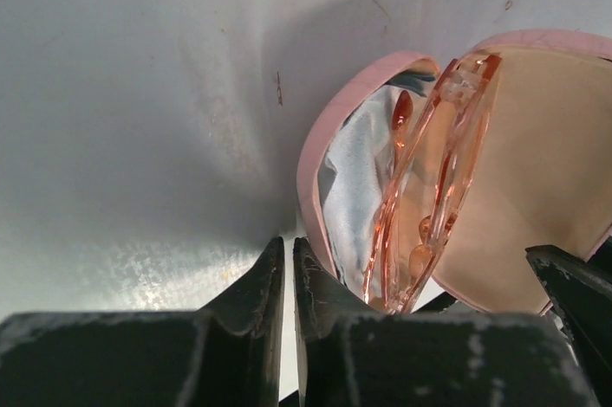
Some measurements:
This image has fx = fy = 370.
how far forward must the claw go to be level with the case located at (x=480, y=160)
Answer: 25 mm.
The case - right of the hand or not? True or false?
Answer: True.
